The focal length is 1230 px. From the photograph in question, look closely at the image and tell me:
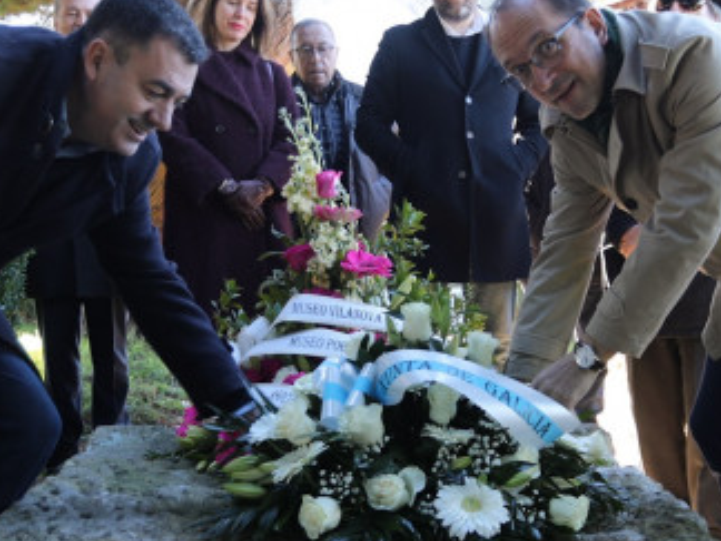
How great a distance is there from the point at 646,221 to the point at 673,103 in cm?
49

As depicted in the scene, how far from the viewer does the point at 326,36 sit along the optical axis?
17.1 feet

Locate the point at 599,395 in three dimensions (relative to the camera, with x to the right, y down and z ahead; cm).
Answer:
(90, 47, 459)

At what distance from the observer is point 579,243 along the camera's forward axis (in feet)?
10.0

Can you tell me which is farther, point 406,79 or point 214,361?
point 406,79

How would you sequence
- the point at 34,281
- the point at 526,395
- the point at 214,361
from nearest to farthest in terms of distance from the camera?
1. the point at 526,395
2. the point at 214,361
3. the point at 34,281

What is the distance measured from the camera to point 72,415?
181 inches

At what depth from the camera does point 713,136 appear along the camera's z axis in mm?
2506

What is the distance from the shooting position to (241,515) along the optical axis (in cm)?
241

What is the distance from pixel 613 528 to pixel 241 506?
2.52ft

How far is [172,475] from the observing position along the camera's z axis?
2933 mm

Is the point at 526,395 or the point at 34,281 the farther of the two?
the point at 34,281

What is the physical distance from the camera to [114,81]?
256cm

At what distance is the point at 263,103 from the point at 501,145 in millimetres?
931

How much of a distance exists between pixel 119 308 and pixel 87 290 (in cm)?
23

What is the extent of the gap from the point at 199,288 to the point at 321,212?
3.99 ft

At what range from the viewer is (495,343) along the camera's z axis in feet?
9.32

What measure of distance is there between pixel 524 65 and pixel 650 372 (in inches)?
72.8

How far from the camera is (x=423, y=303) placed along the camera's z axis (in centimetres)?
298

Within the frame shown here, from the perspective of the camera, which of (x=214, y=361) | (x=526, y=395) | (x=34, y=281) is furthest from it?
(x=34, y=281)

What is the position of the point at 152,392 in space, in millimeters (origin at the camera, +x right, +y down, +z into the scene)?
(-1111, 655, 6545)

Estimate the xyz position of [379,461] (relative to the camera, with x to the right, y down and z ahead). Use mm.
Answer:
(38, 384, 2450)

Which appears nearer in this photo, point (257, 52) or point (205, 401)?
point (205, 401)
